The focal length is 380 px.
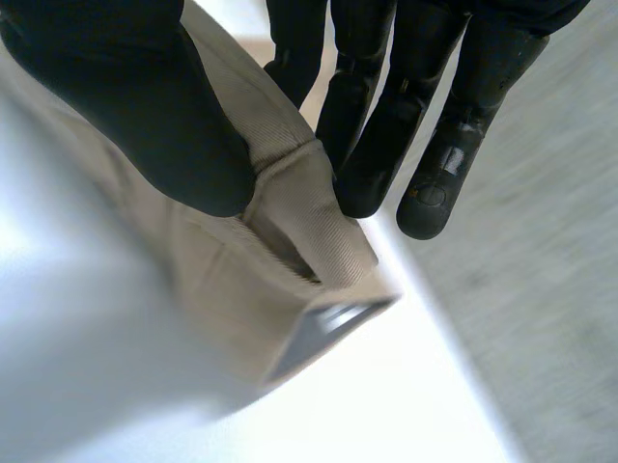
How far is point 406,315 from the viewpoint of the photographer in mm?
491

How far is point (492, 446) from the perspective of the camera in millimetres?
475

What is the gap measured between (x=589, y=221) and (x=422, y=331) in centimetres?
24.9

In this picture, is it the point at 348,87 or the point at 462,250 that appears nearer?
the point at 348,87

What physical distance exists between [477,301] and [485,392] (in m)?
0.127

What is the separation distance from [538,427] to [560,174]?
0.334 metres

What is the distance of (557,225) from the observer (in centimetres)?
48.8

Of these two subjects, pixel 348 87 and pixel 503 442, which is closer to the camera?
pixel 348 87

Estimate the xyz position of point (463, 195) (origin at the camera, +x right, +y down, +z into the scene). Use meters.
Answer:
(0.231, -0.048, 0.554)

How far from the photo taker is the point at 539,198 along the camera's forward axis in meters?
0.500

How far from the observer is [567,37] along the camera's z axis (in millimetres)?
487

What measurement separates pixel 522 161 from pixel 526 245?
4.48 inches

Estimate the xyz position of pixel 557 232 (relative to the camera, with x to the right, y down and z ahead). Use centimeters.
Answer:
(32.6, 0.6, 48.8)

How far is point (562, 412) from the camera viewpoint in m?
0.481

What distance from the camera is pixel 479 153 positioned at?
543mm

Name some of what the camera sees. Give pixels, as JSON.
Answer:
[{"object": "cloth", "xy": [291, 213]}]

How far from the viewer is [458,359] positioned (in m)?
0.530
